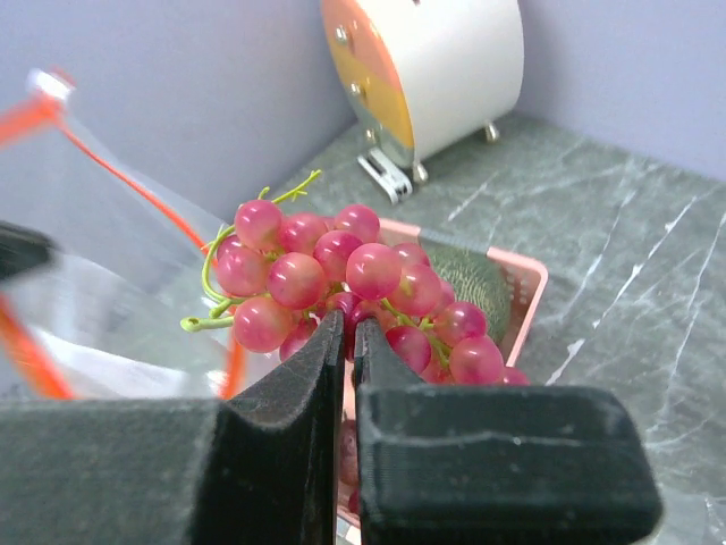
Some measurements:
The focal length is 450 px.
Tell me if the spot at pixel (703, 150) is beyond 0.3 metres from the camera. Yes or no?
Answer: yes
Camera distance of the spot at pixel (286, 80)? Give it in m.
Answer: around 0.683 metres
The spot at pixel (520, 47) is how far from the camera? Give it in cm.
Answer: around 52.8 centimetres
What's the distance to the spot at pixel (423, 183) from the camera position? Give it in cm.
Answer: around 65.3 centimetres
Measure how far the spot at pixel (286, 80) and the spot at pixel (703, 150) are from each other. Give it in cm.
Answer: around 56.8 centimetres
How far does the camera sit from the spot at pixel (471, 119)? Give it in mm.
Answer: around 578 millimetres
